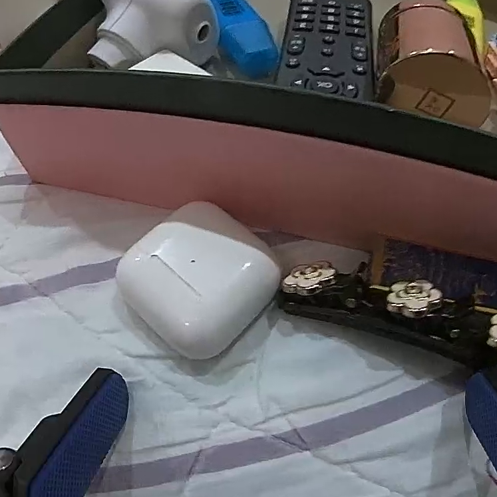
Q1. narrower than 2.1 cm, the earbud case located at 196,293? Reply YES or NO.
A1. NO

